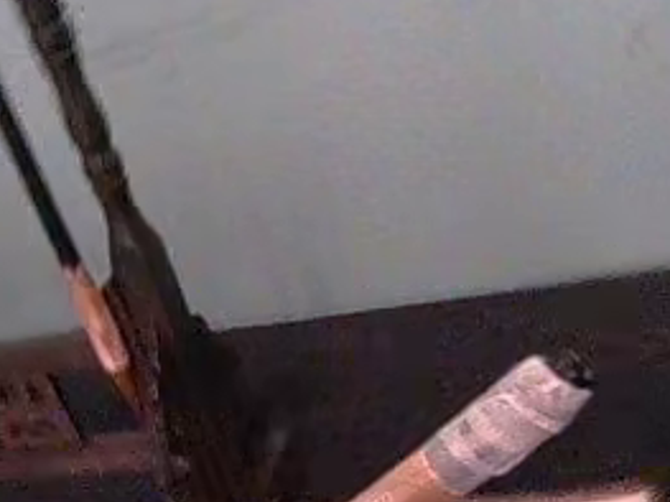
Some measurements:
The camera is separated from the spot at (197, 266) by 53.9 centimeters.
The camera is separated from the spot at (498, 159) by 47.2 centimeters.
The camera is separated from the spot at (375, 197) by 49.5 centimeters.
